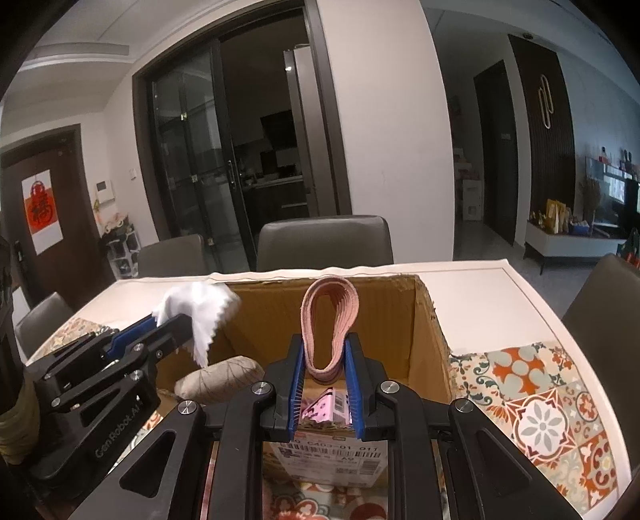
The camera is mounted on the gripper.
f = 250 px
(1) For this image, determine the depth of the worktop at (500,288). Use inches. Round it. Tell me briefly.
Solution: The worktop at (500,288) appears at a camera distance of 16 in.
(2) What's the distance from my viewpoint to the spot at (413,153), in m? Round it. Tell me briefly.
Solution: In this image, the depth of the spot at (413,153) is roughly 1.10 m.
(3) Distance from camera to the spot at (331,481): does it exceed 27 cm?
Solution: no
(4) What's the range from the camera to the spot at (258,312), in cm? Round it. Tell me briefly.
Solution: Relative to the camera, the spot at (258,312) sits at a depth of 26 cm.
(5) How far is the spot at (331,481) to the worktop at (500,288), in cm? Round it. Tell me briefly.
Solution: The real-world distance between the spot at (331,481) and the worktop at (500,288) is approximately 45 cm.
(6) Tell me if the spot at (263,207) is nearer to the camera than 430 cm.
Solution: yes
